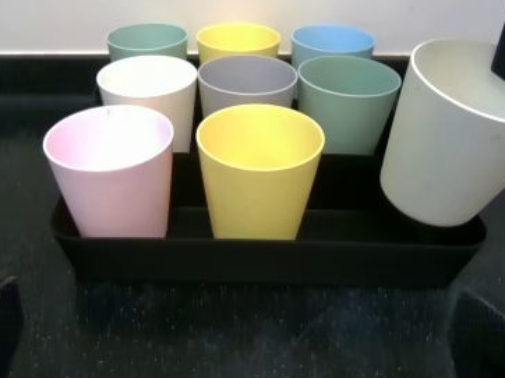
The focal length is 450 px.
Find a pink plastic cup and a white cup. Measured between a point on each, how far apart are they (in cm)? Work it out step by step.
Pink plastic cup: pixel (108, 142), depth ≈ 30.8 cm
White cup: pixel (477, 124), depth ≈ 19.5 cm
Gap across the image ≈ 18.6 cm
Depth gap = 30.8 − 19.5 = 11.3 cm
Straight-line distance = √(gap across the image² + depth gap²) = √(18.6² + 11.3²) = 21.8 cm
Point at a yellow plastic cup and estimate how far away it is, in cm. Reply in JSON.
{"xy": [260, 140], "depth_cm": 30.7}
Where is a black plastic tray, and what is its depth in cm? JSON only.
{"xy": [359, 246], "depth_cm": 25.7}
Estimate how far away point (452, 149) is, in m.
0.21
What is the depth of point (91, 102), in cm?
50.4
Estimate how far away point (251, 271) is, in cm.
27.4
